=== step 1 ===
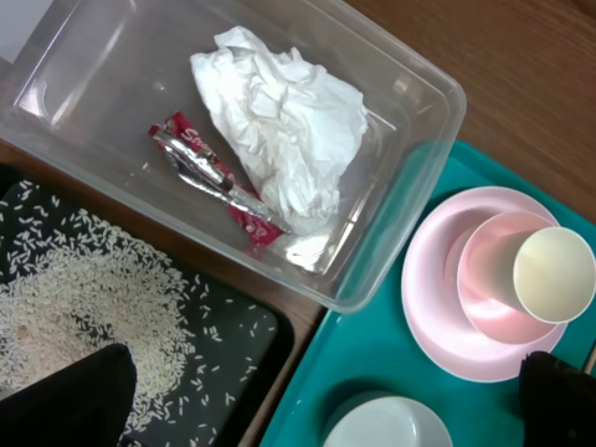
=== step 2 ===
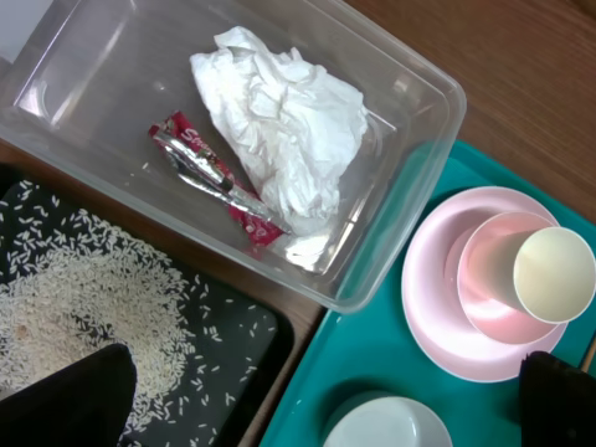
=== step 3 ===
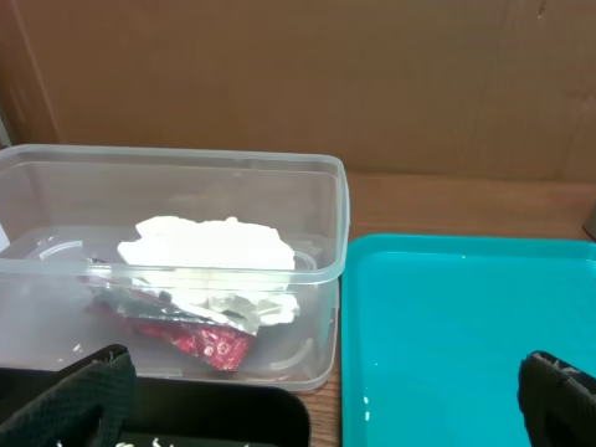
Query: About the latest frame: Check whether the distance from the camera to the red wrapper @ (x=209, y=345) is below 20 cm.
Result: no
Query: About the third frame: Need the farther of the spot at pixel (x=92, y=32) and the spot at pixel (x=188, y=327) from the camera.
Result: the spot at pixel (x=92, y=32)
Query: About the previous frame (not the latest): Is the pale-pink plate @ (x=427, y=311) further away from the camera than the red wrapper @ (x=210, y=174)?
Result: yes
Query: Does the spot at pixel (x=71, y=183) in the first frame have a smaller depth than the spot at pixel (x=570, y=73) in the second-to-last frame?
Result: yes
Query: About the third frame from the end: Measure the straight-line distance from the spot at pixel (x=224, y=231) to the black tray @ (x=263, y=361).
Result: 12.1 cm
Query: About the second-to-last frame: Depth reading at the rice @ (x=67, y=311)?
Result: 34.2 cm
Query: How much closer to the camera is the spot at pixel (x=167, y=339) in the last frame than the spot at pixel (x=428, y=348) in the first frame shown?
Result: 7.0 cm
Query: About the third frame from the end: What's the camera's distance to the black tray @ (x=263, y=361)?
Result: 36.2 cm
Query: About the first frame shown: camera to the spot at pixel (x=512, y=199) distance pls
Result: 38.0 cm
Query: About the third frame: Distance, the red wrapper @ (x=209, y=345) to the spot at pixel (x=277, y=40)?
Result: 41.3 cm
